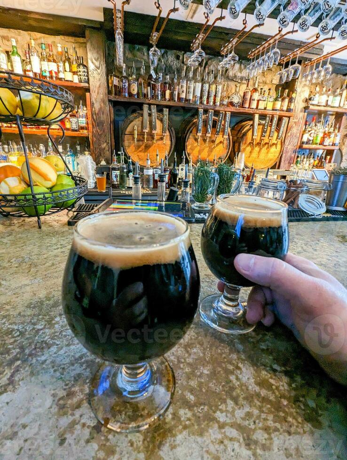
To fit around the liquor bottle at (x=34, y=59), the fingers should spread 0.06 m.
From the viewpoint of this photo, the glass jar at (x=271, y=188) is 1.00 m away.
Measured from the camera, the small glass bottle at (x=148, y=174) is 1.64 m away.
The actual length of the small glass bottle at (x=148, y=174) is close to 0.21 m.
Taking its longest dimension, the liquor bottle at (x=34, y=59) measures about 0.29 m.
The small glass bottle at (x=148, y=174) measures 0.05 m across.
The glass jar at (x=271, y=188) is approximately 0.11 m in width.
